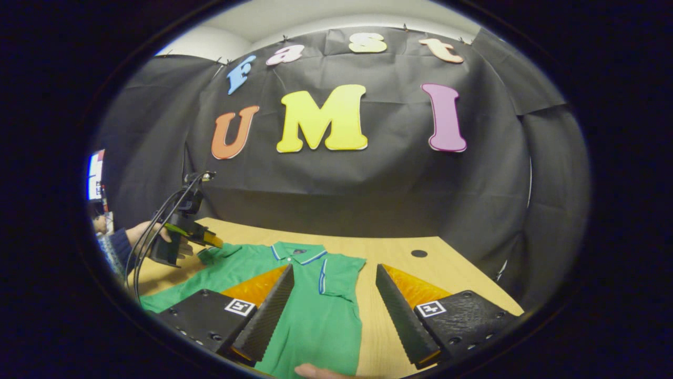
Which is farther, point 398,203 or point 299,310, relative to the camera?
point 398,203

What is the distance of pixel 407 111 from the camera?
48.9 centimetres

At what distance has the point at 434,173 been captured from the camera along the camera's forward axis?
503 mm

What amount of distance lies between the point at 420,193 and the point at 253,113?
82.1 centimetres

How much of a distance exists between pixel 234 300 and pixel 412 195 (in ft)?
1.888

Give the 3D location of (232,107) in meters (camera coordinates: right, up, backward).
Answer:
(-0.585, 0.540, -0.665)

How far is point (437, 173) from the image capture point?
1.644 feet

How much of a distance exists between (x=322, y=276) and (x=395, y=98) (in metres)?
0.687

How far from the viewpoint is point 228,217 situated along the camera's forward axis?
69.6cm

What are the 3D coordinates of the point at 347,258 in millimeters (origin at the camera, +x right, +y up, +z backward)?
(25, -210, -451)

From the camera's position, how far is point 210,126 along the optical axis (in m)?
0.682

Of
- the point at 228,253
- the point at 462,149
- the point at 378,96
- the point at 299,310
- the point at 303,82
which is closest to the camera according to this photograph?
the point at 299,310

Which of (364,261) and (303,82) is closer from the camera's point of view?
(364,261)

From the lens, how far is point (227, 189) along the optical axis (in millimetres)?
657

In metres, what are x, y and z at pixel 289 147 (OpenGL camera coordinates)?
(-0.188, 0.202, -0.603)

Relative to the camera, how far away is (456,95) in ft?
1.334

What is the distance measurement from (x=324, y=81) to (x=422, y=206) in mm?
695

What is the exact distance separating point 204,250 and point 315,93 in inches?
30.57

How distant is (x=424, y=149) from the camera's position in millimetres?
489

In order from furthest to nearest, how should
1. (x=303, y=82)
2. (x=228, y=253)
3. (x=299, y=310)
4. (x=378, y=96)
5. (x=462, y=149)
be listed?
(x=303, y=82)
(x=378, y=96)
(x=462, y=149)
(x=228, y=253)
(x=299, y=310)

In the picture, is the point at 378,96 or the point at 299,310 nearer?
the point at 299,310

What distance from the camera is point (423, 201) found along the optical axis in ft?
1.776

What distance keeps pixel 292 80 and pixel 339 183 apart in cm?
61.8
